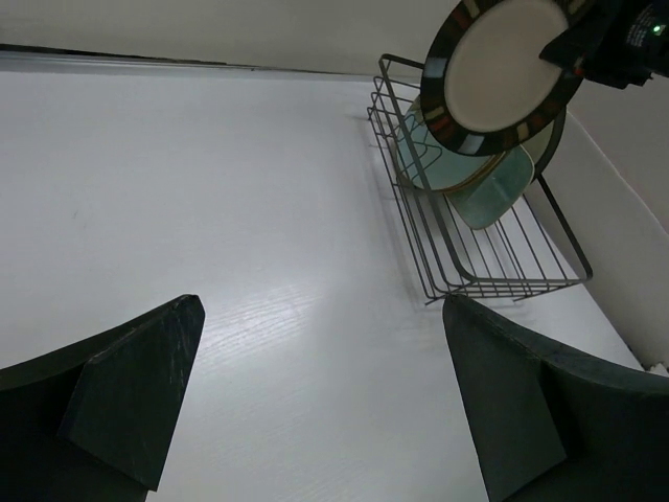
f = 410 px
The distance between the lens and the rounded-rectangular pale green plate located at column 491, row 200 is 60 centimetres.
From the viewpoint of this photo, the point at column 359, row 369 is 47 centimetres away.
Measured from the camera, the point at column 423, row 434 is 46 centimetres away.
